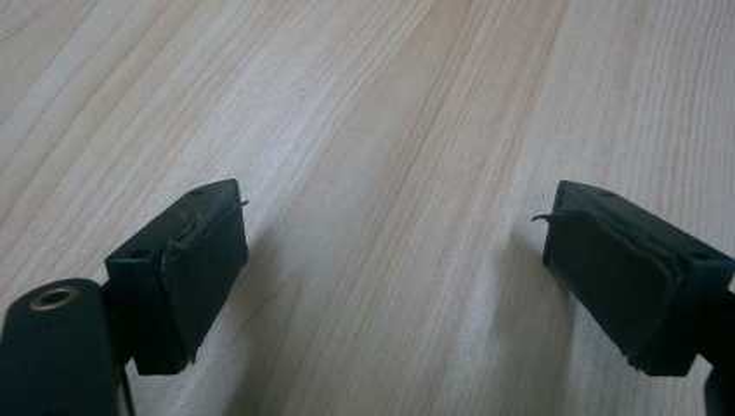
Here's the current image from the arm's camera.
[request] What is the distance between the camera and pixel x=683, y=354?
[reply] 6.2 cm or so.
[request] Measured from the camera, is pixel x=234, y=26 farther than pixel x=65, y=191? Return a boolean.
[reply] True
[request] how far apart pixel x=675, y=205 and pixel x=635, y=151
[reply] Around 1.9 cm, point to point.
